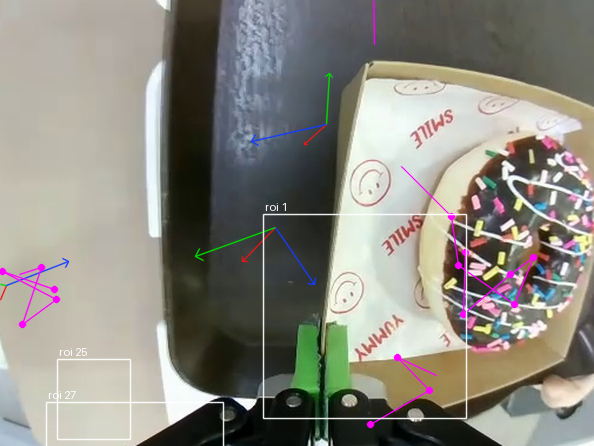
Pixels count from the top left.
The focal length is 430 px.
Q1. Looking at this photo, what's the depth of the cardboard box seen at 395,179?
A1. 167 millimeters

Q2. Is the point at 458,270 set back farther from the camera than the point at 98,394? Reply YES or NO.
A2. NO

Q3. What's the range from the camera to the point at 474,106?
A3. 166 millimeters

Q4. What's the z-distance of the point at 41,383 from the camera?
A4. 496 millimeters

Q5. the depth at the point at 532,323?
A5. 167 millimeters

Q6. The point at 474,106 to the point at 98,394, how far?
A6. 553 millimeters

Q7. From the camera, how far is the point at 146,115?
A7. 397 millimeters

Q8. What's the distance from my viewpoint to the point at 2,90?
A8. 379 millimeters

